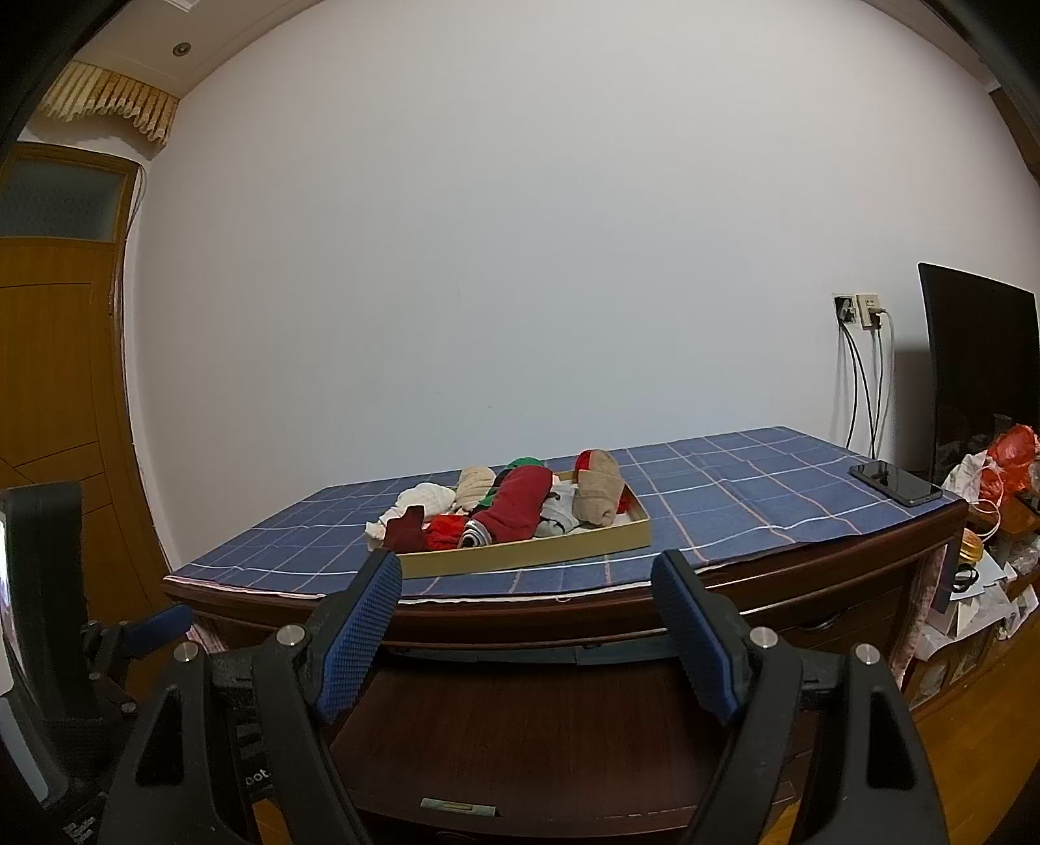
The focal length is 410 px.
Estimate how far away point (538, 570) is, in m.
0.388
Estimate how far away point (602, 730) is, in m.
0.317
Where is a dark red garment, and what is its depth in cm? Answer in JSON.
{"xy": [514, 511], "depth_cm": 44.3}
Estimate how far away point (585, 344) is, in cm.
82.6
